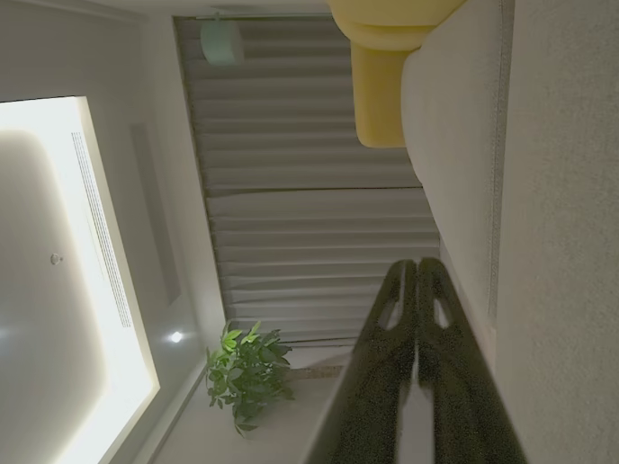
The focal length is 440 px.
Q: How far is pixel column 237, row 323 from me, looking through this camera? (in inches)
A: approx. 181.4 in
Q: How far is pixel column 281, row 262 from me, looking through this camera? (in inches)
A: approx. 170.4 in
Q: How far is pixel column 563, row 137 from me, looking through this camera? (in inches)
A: approx. 9.4 in
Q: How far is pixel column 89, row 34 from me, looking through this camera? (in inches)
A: approx. 130.7 in
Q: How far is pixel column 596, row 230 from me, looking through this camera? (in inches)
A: approx. 7.9 in
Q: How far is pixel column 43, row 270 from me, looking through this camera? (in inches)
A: approx. 117.2 in
